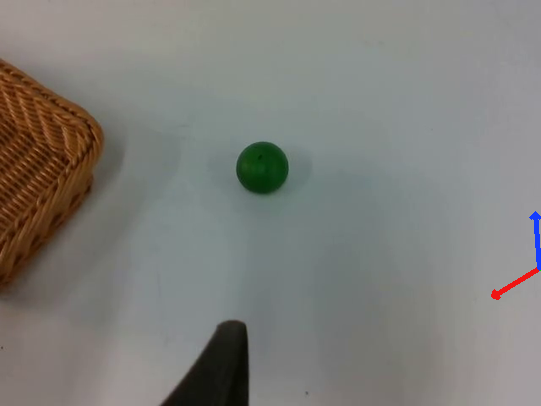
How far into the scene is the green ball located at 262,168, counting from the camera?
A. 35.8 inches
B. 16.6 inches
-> B
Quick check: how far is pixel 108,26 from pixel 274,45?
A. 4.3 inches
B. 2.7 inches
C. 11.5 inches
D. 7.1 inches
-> D
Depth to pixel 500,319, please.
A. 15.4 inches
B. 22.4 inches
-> A
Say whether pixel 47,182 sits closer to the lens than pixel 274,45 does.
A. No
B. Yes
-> B
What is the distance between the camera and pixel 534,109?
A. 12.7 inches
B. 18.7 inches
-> B
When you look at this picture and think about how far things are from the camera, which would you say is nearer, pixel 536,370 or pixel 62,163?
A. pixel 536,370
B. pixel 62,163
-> A
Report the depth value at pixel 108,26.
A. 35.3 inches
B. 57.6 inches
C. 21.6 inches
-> C
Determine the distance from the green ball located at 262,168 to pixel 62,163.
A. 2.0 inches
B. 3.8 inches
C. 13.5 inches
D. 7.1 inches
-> D
